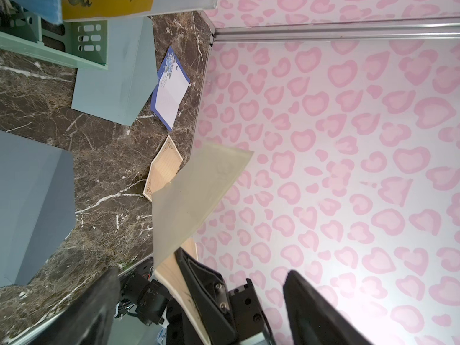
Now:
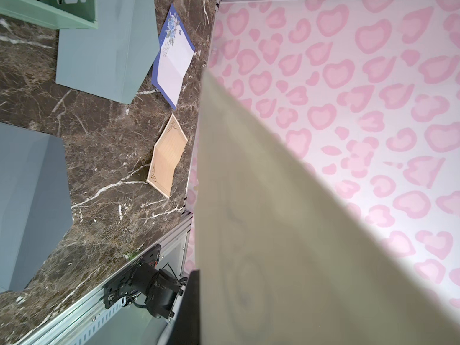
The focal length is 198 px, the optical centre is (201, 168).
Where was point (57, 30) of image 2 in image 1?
[75, 68]
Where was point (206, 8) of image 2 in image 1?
[200, 48]
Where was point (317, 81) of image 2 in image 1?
[298, 109]
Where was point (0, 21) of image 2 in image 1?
[35, 63]
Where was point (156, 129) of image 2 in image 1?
[153, 148]
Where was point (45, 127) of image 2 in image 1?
[59, 143]
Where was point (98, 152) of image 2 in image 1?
[101, 166]
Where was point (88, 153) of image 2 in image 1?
[92, 166]
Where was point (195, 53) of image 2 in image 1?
[190, 84]
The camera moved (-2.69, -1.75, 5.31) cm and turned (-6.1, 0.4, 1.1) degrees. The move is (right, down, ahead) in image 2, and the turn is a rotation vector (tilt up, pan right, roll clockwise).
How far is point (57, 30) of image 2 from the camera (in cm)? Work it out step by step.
Match in image 1: (75, 68)
Lens distortion: small, but non-square pixels can throw off triangulation
Depth ≈ 25.6 cm
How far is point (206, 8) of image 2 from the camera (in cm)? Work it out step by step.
Match in image 1: (200, 48)
Lens distortion: small, but non-square pixels can throw off triangulation
Depth ≈ 52.8 cm
